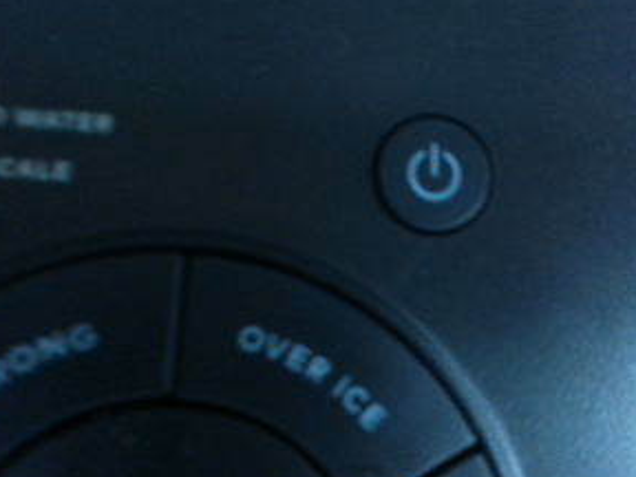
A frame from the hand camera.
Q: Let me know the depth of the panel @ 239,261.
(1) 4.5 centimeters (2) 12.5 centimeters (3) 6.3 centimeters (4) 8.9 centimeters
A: 3
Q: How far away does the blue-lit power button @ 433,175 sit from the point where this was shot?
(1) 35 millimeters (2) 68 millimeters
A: 2
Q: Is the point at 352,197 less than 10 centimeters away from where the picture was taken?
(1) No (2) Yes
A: 2
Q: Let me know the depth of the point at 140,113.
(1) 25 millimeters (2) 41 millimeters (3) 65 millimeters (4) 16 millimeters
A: 3
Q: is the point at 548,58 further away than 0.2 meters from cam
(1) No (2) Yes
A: 1
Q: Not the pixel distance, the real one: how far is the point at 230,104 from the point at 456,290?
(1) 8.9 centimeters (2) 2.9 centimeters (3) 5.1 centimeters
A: 2
